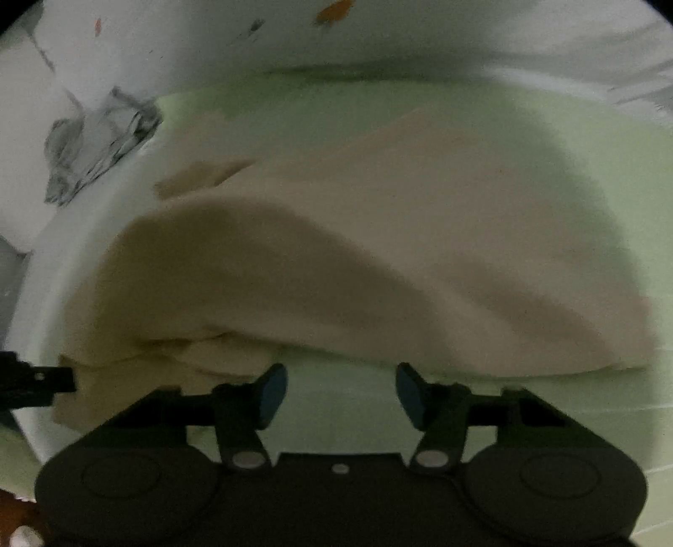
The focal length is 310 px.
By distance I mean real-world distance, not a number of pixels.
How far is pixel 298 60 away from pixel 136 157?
1.095 feet

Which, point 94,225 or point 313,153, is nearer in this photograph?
point 313,153

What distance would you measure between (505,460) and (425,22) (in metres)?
0.44

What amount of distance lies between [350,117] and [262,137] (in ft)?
0.36

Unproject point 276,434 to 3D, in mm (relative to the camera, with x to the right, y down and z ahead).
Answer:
(-34, 87, 166)

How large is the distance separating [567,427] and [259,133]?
1.347ft

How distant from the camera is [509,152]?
0.25 m

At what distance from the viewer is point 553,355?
151 mm

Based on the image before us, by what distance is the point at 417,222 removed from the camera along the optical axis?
0.730 ft

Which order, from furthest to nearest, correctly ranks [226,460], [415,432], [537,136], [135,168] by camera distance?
[135,168] > [537,136] > [415,432] > [226,460]

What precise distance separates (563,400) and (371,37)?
17.45 inches

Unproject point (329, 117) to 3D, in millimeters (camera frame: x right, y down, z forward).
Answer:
(-7, -202, 339)

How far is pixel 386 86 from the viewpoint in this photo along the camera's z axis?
0.36 m

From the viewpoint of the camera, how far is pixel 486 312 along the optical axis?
0.17 m

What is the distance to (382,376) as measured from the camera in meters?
0.17

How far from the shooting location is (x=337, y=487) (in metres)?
0.05

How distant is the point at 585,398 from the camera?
13.1cm

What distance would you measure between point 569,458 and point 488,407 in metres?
0.03

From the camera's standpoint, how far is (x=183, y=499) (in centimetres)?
3.9

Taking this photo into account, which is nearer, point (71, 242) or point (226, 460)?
point (226, 460)

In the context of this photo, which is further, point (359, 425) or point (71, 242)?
point (71, 242)

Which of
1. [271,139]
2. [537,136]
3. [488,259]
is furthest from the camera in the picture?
[271,139]

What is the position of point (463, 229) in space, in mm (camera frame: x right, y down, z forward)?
(92, -40, 210)
